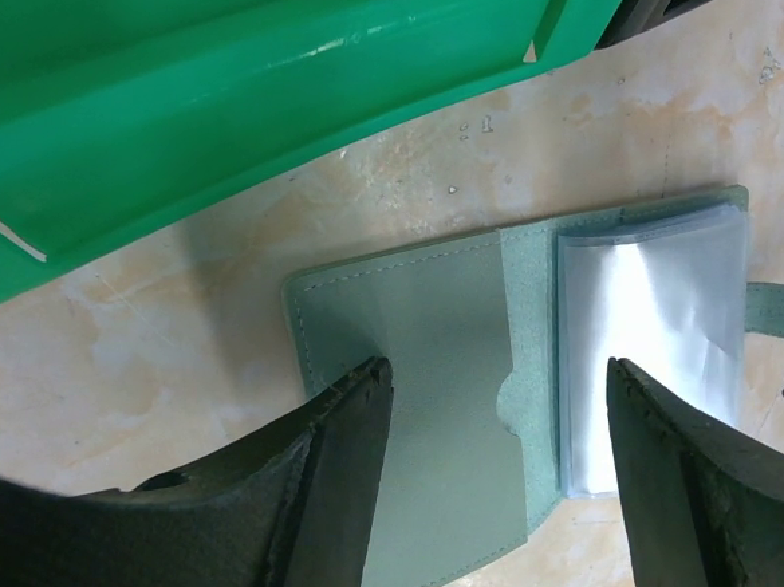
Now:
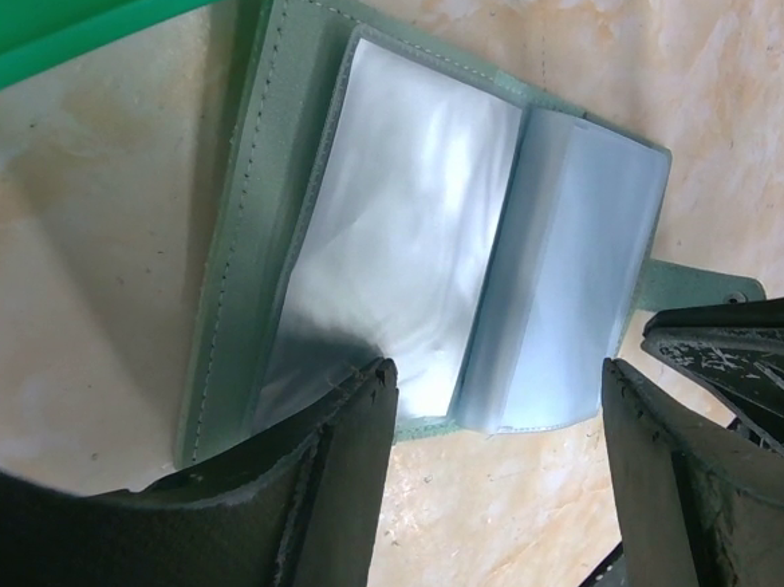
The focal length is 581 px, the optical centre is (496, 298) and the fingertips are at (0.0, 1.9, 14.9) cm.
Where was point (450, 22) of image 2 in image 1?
[593, 119]
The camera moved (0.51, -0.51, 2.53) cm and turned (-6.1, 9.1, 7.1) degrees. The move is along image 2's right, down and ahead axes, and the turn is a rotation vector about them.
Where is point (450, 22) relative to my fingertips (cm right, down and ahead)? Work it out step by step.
Match in image 1: (593, 119)
Lens distortion: small
Corrected for the turn = (593, 119) rotated by (6.1, -9.1, -7.1) degrees = (475, 46)
Parallax in x = 475 − 450 = 25 px
Pixels from centre = 475 − 496 = -21 px
Depth = (focal length × move right − pixels from centre × move ahead) / parallax = (581 × 0.51 − (-21) × 2.53) / 25 = (296.31 − (-53.13)) / 25 = 349.44 / 25 = 14.0 cm
Right of the camera = (x − centre x) × depth / focal length = (450 − 496) × 14.0 / 581 = -1.1 cm
Down from the camera = (y − centre y) × depth / focal length = (22 − 298) × 14.0 / 581 = -6.7 cm
From the fingertips = (right, down, depth) − fingertips = (-1.1, -6.7, 14.0) − (0.0, 1.9, 14.9) = (-1.1, -8.6, -0.9) cm
Is that point where the fingertips would close? no
